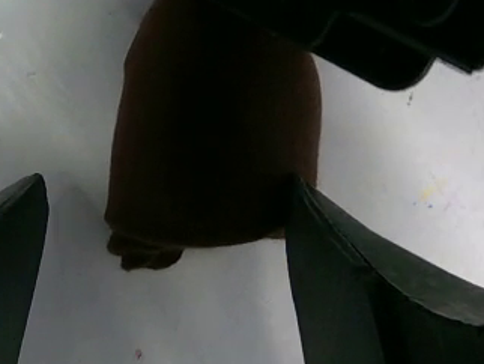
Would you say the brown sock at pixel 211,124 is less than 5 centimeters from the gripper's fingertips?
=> yes
